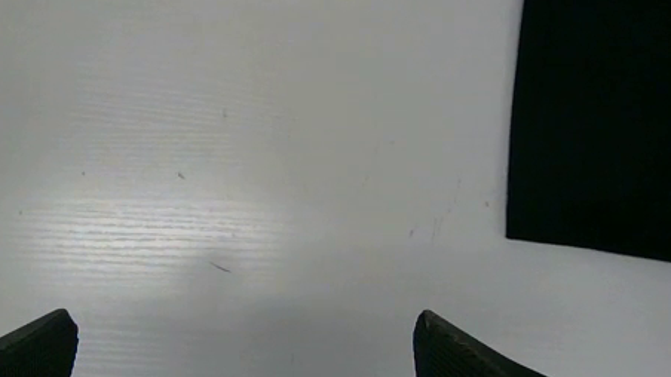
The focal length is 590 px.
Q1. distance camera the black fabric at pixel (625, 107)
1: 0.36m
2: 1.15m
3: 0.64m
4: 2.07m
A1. 1

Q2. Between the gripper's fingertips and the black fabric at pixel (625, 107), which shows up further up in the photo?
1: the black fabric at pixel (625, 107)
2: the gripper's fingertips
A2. 1

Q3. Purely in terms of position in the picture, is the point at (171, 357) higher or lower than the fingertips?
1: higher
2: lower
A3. 2

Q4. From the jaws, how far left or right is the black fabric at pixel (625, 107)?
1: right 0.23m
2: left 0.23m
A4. 1

